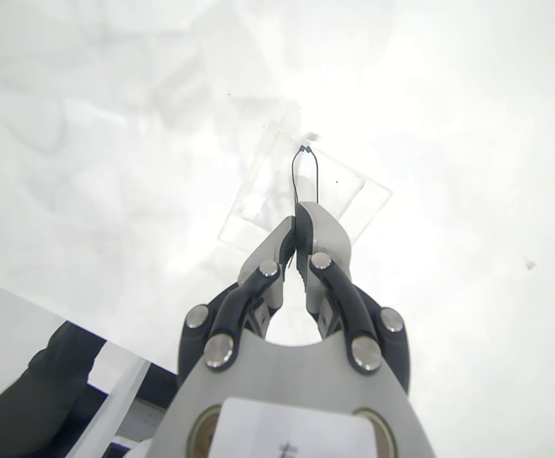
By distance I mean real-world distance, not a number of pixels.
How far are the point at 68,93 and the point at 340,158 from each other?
215 mm

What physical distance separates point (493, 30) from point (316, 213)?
6.96 inches

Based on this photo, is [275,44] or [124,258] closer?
[275,44]

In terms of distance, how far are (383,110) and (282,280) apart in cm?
14.6

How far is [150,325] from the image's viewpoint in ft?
0.768

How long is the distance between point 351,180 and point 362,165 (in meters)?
0.015

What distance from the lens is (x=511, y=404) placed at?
278 millimetres

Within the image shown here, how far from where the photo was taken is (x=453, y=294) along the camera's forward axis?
21.1 centimetres

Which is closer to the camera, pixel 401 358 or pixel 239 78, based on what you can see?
pixel 401 358

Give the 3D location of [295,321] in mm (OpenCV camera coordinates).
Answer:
(2, 126, 227)

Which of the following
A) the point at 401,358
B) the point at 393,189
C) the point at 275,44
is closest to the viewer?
the point at 401,358

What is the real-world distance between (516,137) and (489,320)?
201 millimetres

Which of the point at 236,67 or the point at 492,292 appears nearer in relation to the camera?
the point at 236,67

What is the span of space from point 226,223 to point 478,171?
0.739ft

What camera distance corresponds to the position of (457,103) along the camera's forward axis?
0.146 meters

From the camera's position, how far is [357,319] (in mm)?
65

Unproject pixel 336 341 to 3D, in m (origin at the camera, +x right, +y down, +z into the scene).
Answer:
(0.013, 0.040, 0.061)

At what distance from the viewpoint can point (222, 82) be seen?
0.467 feet

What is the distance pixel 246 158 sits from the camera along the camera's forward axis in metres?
0.162

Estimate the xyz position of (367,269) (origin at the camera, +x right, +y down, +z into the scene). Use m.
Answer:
(0.076, 0.057, 0.200)

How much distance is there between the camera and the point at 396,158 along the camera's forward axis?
6.32 inches

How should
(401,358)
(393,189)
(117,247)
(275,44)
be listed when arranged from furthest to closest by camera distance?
(117,247)
(393,189)
(275,44)
(401,358)

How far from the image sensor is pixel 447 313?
0.220 metres
